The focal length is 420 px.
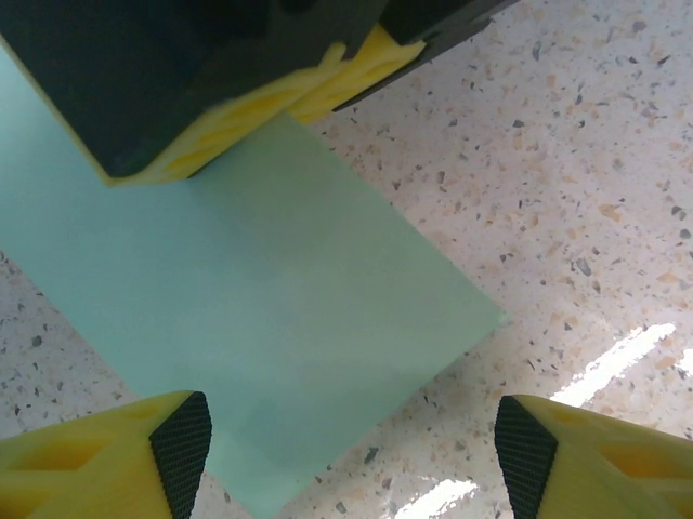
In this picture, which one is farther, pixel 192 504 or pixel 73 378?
pixel 73 378

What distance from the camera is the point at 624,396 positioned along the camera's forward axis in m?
0.114

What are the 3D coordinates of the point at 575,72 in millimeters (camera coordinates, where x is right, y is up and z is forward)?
(64, 52, 117)

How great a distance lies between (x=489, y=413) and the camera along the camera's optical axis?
11.8cm

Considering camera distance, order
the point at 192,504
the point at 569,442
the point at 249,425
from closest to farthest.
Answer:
the point at 569,442 < the point at 192,504 < the point at 249,425

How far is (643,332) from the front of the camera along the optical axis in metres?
0.114

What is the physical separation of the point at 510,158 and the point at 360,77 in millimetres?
61

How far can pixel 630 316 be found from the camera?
4.49 inches

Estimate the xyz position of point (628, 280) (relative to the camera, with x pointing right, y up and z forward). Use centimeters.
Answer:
(7.7, -0.6, 11.4)

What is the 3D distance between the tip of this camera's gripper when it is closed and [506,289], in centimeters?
5.6

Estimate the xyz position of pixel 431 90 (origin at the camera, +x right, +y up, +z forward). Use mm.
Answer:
(25, 49, 121)

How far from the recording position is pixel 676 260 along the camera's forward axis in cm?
11.3

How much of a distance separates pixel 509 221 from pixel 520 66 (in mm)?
44

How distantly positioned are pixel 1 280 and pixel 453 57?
157 mm

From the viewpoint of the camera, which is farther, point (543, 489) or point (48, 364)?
point (48, 364)

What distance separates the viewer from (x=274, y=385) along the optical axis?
0.357 ft

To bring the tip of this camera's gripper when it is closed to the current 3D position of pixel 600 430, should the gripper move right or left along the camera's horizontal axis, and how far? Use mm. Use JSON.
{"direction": "right", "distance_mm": 42}

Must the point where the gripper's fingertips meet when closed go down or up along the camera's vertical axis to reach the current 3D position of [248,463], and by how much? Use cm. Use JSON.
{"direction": "down", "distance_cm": 2.1}

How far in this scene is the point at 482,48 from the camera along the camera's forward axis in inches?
4.71

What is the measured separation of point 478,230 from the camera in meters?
0.119

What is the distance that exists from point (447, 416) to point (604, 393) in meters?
0.043

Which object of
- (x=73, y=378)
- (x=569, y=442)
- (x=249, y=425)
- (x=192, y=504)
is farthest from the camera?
(x=73, y=378)

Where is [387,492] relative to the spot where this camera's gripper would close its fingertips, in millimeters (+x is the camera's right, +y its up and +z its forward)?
(10, -33, 27)

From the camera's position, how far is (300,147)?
101mm

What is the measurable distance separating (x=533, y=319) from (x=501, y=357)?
0.045ft

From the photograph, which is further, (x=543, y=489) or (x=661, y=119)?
(x=661, y=119)

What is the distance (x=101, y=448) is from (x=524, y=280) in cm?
10.5
